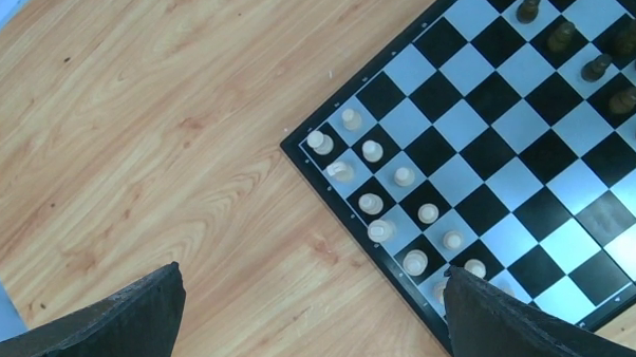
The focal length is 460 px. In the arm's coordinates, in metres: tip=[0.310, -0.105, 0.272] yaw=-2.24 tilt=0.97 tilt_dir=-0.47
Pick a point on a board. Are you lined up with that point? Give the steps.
Board: at (587, 210)
Spot straight below the gripper: (394, 258)
Offset right in the picture: about 0.146 m
Offset up in the picture: about 0.038 m
Picture right, in the arm's axes = (cos(yaw), sin(yaw)) = (cos(-2.24), sin(-2.24)) = (-0.620, -0.784)
Picture up, in the arm's axes = (-sin(yaw), cos(yaw)) = (0.784, -0.620)
Move = offset right * picture right + offset up * picture up = 0.146 * (-0.620, -0.784) + 0.038 * (0.784, -0.620) = (-0.061, -0.138) m
Target = tip + move = (0.310, -0.105) + (-0.061, -0.138) = (0.249, -0.243) m
Length of the move = sqrt((-0.061)^2 + (-0.138)^2) = 0.151 m
Lined up (within 0.02 m)? 0.151 >= 0.02, so no
